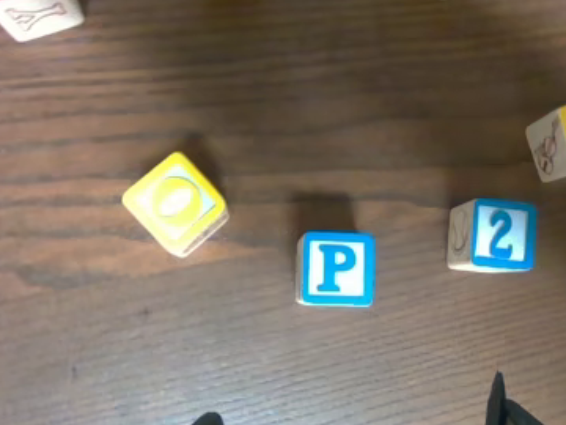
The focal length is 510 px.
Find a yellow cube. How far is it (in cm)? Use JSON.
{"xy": [175, 200], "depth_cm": 19.9}
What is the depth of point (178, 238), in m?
0.200
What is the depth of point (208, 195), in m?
0.202
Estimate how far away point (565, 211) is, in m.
0.262
